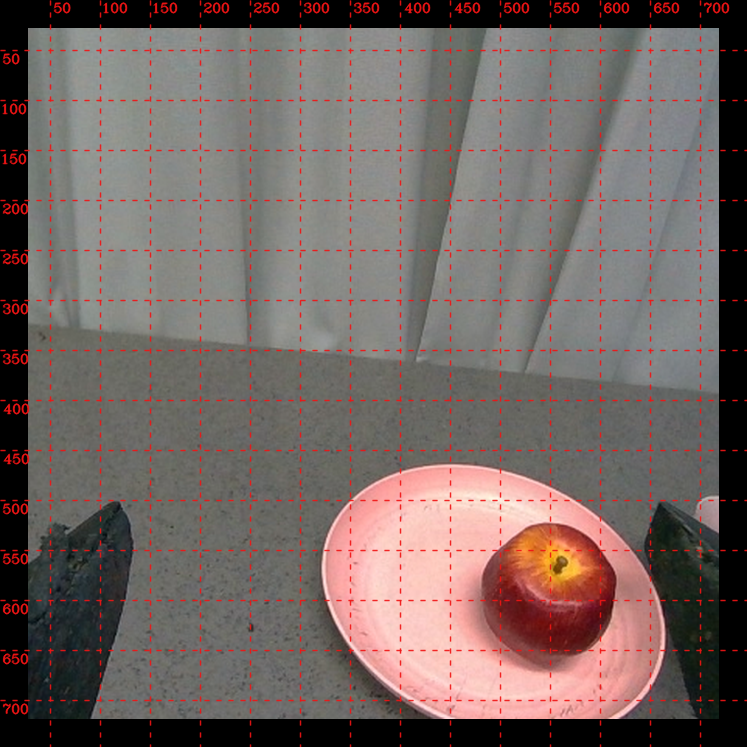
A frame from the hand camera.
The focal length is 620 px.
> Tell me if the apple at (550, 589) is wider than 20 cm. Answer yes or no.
no
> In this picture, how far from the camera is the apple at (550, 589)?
about 36.2 cm
